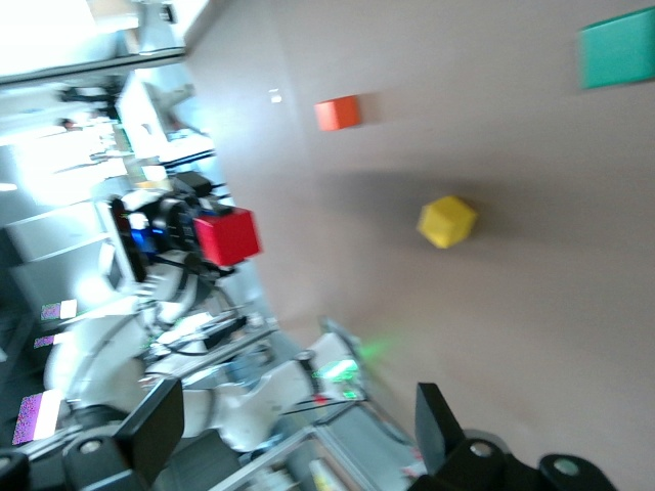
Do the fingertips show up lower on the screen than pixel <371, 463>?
no
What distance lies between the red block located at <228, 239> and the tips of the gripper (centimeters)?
28.3 cm
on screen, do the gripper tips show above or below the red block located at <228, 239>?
below
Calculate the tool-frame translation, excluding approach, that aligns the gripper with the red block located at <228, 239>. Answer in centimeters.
left by 9.4 cm and up by 3.7 cm
